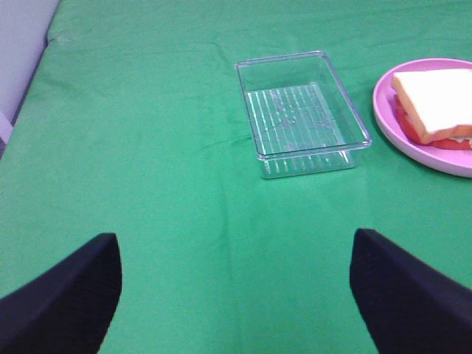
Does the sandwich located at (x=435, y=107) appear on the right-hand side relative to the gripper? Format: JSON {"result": true}
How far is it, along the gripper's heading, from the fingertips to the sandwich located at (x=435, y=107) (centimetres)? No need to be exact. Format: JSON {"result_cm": 34}
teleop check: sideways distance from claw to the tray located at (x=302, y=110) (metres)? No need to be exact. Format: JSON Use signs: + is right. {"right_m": 0.10}
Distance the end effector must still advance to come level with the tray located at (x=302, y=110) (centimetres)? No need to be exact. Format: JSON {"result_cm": 41}
